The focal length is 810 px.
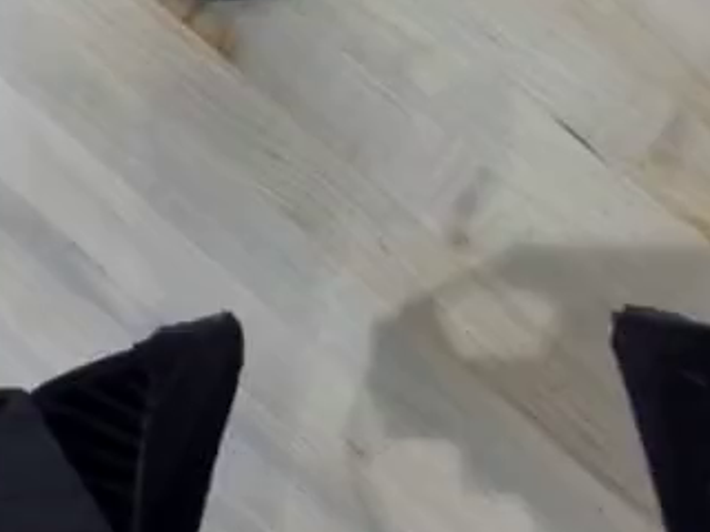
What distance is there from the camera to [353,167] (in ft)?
1.49

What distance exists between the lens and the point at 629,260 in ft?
1.40

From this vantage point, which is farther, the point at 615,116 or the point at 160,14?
the point at 160,14

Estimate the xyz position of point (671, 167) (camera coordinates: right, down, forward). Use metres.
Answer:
(0.169, -0.053, 0.423)

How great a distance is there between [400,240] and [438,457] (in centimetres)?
12.2

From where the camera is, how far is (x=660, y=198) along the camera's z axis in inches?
16.68

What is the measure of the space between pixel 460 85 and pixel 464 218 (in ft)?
0.24

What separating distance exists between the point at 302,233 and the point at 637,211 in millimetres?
184

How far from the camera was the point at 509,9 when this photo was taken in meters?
0.44

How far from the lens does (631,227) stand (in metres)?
0.43

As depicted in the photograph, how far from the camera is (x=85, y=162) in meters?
0.48

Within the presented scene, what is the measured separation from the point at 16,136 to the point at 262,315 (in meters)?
0.18

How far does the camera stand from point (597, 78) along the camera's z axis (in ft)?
1.41

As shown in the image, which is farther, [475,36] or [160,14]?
[160,14]

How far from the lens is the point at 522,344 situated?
43.7 cm

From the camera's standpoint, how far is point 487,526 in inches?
17.37

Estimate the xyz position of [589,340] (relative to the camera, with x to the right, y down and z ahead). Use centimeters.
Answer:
(12.7, 4.0, 43.1)

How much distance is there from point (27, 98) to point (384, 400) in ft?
0.89

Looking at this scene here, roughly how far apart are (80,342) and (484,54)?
28.2cm

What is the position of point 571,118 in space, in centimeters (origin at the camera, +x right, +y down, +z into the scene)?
(11.7, -8.0, 43.2)
